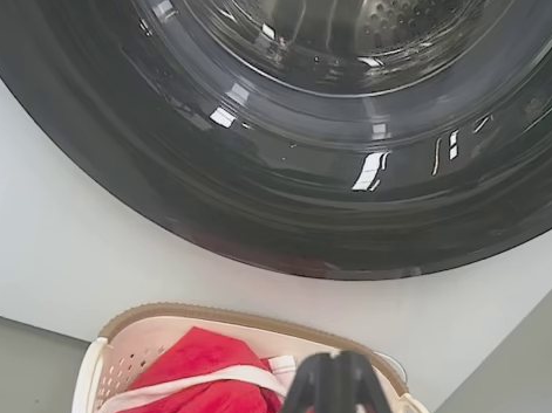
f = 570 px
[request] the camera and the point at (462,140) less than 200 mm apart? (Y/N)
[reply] N
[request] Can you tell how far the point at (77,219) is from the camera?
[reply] 507 mm
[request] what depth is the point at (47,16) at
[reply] 400 mm
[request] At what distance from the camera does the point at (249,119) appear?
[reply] 451 mm
